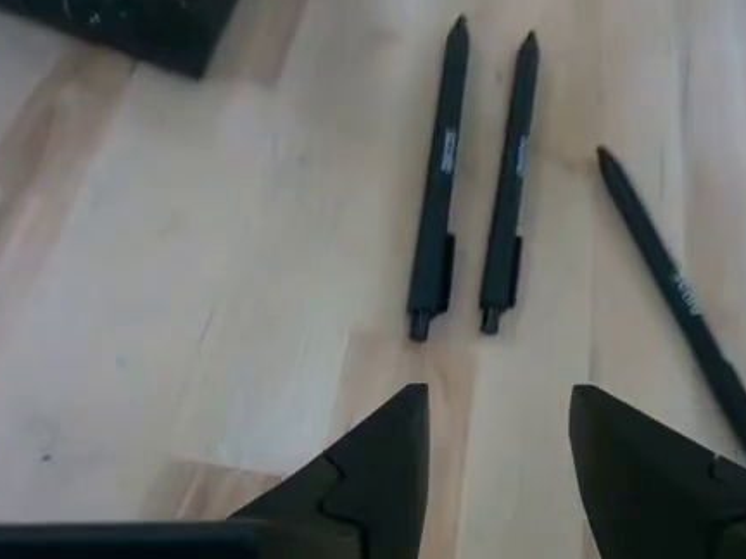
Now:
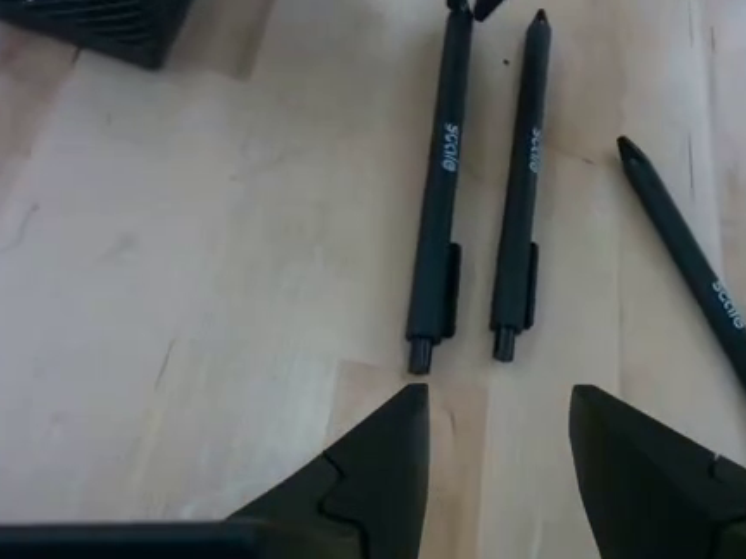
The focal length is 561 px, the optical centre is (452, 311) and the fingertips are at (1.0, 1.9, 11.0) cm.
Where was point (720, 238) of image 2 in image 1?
[684, 237]
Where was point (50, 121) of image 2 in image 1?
[113, 124]
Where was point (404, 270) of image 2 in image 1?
[406, 255]
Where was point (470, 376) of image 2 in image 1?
[461, 345]
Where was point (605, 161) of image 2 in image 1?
[585, 167]
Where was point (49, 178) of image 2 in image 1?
[113, 170]
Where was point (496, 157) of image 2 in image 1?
[488, 161]
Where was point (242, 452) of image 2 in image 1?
[268, 404]
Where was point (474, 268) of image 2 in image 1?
[466, 256]
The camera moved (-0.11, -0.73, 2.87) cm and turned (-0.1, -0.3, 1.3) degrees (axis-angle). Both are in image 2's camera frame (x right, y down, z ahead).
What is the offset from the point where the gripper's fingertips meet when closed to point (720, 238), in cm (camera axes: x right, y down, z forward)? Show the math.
Match in image 1: (684, 237)
Lens distortion: small
Without the rotation = (684, 237) rotated by (0.1, 0.3, -1.3) degrees = (686, 231)
Parallax in x = 686 − 720 = -34 px
Pixels from centre = 686 − 452 = 234 px
Depth = (focal length × move right − pixels from centre × move ahead) ÷ parallax = (561 × (-0.11) − 234 × 2.87) ÷ (-34) = (-61.71 − 671.58) ÷ (-34) = -733.29 ÷ (-34) = 21.6 cm
Right of the camera = (x − centre x) × depth ÷ focal length = (720 − 452) × 21.6 ÷ 561 = 10.3 cm
Down from the camera = (y − centre y) × depth ÷ focal length = (238 − 311) × 21.6 ÷ 561 = -2.8 cm
Offset = (right, down, depth) − fingertips = (10.3, -2.8, 21.6) − (1.0, 1.9, 11.0) = (9.3, -4.7, 10.6) cm
Between the fingers? no
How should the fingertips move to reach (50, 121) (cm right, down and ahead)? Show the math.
Match in image 1: (113, 124)
Lens distortion: small
Without the rotation = (113, 124) rotated by (0.1, 0.3, -1.3) degrees = (113, 131)
Parallax in x = 113 − 50 = 63 px
Pixels from centre = 113 − 452 = -339 px
Depth = (focal length × move right − pixels from centre × move ahead) ÷ parallax = (561 × (-0.11) − (-339) × 2.87) ÷ 63 = (-61.71 − (-972.93)) ÷ 63 = 911.22 ÷ 63 = 14.5 cm
Right of the camera = (x − centre x) × depth ÷ focal length = (50 − 452) × 14.5 ÷ 561 = -10.4 cm
Down from the camera = (y − centre y) × depth ÷ focal length = (121 − 311) × 14.5 ÷ 561 = -4.9 cm
Offset = (right, down, depth) − fingertips = (-10.4, -4.9, 14.5) − (1.0, 1.9, 11.0) = (-11.4, -6.8, 3.5) cm
Between the fingers? no
